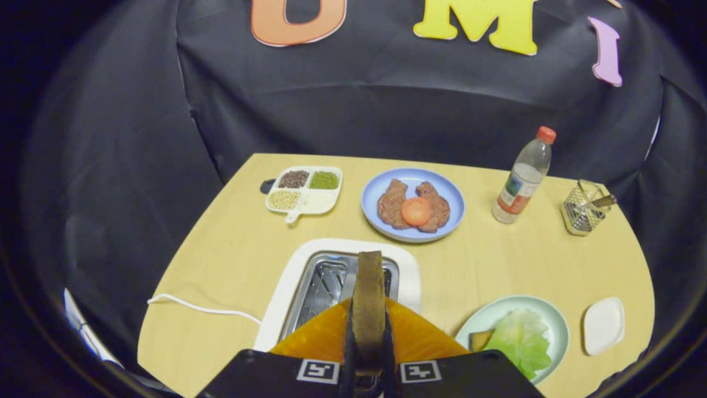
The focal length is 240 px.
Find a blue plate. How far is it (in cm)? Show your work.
Position in the image: (410, 176)
Edge pixels: (361, 205), (465, 205)
Size in pixels = 465 - 361 = 104 px
Real size ≈ 21.3 cm
Depth = focal length * real size / size in pixels = 240 * 21.3 / 104 = 49.2 cm
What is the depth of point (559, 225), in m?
0.431
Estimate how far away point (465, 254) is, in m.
0.391
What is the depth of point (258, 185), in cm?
53.9
